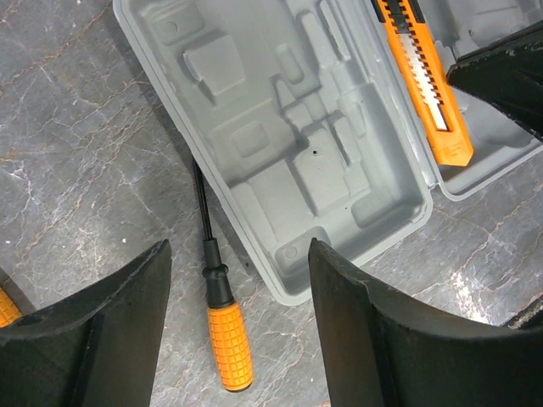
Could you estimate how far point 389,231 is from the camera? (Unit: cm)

24.0 cm

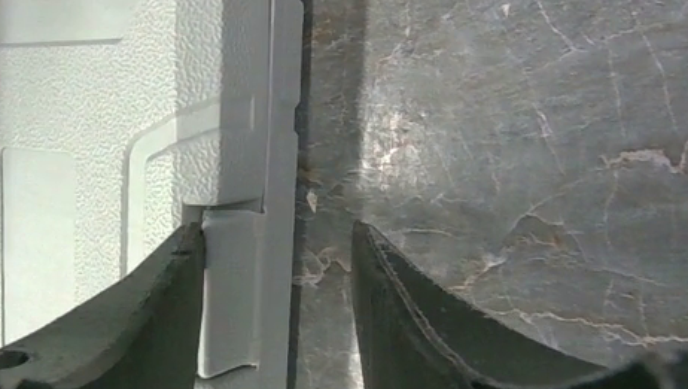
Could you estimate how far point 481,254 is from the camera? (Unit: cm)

16.9 cm

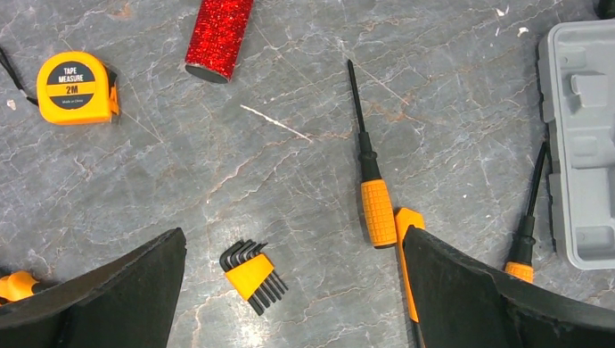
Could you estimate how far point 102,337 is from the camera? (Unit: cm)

8.2 cm

